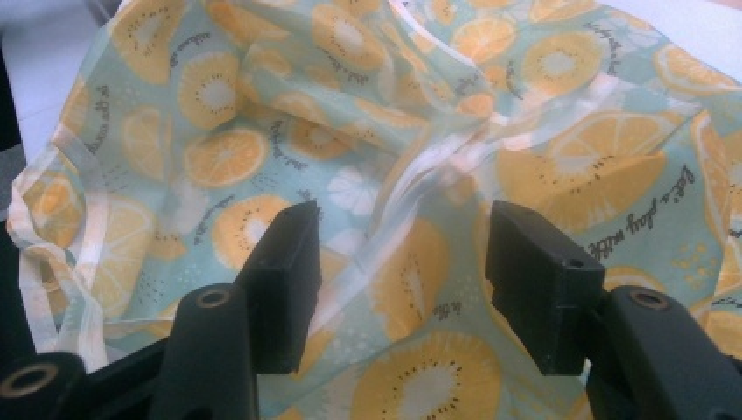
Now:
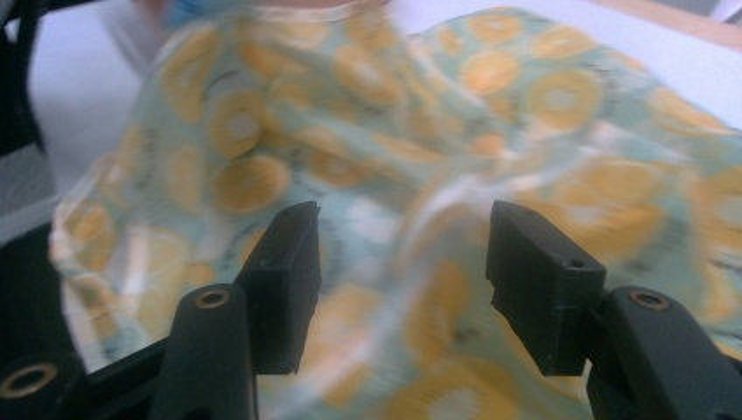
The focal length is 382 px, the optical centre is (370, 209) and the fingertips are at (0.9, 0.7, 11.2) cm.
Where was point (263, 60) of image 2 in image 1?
[238, 22]
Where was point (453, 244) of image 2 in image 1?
[435, 209]
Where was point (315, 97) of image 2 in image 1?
[297, 63]
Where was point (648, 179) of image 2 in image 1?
[651, 130]
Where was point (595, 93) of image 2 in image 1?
[596, 55]
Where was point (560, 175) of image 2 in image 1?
[555, 132]
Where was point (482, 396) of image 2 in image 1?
[463, 373]
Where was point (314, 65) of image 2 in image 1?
[292, 27]
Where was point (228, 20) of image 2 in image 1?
out of view
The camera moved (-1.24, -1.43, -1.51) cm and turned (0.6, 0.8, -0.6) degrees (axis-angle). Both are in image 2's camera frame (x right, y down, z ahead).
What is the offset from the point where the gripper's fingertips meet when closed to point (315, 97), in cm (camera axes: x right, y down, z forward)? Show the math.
Match in image 1: (297, 63)
Lens distortion: small
Corrected for the turn = (297, 63) rotated by (-0.6, -0.8, 0.6) degrees = (293, 66)
Parallax in y = 66 - 97 = -31 px
Pixels from centre = 66 - 209 = -143 px
Depth = (focal length * move down - pixels from centre * move ahead) / parallax = (382 * (-1.43) - (-143) * (-1.51)) / (-31) = (-546.26 - 215.93) / (-31) = -762.19 / (-31) = 24.6 cm
Right of the camera = (x - centre x) * depth / focal length = (315 - 370) * 24.6 / 382 = -3.5 cm
Down from the camera = (y - centre y) * depth / focal length = (97 - 209) * 24.6 / 382 = -7.2 cm
Offset = (right, down, depth) - fingertips = (-3.5, -7.2, 24.6) - (0.9, 0.7, 11.2) = (-4.4, -7.9, 13.4) cm
Would the fingertips close on that exact spot? no
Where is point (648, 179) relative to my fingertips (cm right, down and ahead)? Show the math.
Match in image 1: (651, 130)
Lens distortion: small
Corrected for the turn = (651, 130) rotated by (-0.6, -0.8, 0.6) degrees = (643, 138)
Parallax in y = 138 - 179 = -41 px
Pixels from centre = 138 - 209 = -71 px
Depth = (focal length * move down - pixels from centre * move ahead) / parallax = (382 * (-1.43) - (-71) * (-1.51)) / (-41) = (-546.26 - 107.21) / (-41) = -653.47 / (-41) = 15.9 cm
Right of the camera = (x - centre x) * depth / focal length = (648 - 370) * 15.9 / 382 = 11.6 cm
Down from the camera = (y - centre y) * depth / focal length = (179 - 209) * 15.9 / 382 = -1.2 cm
Offset = (right, down, depth) - fingertips = (11.6, -1.2, 15.9) - (0.9, 0.7, 11.2) = (10.7, -1.9, 4.7) cm
Would the fingertips close on that exact spot? no
